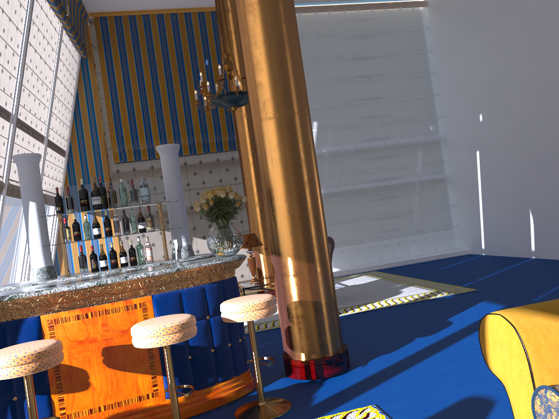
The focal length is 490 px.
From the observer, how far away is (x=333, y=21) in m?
10.6

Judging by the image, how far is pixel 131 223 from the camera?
4.58 m

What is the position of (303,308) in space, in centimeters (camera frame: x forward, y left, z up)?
(384, -19, -78)

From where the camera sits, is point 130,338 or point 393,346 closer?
point 130,338

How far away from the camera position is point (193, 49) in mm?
9981

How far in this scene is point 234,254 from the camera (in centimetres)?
382

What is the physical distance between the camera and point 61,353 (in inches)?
111

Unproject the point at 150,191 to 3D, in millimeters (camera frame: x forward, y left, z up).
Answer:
(4788, 1258, 174)

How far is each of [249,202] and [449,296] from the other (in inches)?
145

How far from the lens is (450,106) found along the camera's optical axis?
10.6m

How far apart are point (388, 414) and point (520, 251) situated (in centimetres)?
708

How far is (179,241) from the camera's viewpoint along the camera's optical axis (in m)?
4.82

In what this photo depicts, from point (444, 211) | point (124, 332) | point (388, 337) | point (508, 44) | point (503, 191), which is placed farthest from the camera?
point (444, 211)

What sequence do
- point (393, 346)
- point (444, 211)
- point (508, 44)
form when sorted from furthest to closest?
point (444, 211) > point (508, 44) > point (393, 346)

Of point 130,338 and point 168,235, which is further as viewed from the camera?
point 168,235

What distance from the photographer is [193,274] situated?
139 inches

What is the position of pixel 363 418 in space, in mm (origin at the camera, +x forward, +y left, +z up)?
(2983, -521, -1290)

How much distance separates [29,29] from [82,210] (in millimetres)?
3873

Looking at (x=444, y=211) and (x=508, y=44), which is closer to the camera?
(x=508, y=44)

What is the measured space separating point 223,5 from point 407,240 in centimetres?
624

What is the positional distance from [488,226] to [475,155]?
4.85ft

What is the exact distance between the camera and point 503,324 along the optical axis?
1.75 m

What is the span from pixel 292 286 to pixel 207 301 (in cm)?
69
